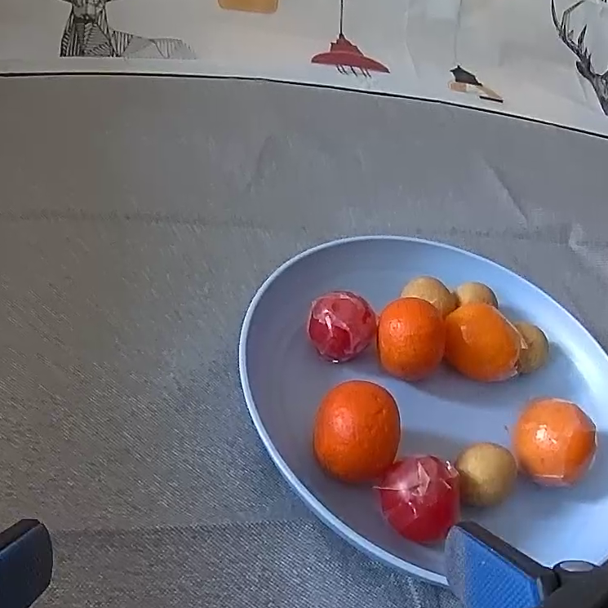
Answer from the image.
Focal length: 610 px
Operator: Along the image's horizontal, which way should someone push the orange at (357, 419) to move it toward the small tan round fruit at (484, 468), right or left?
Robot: Right
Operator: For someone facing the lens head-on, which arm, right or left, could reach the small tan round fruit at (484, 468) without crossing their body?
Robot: Left
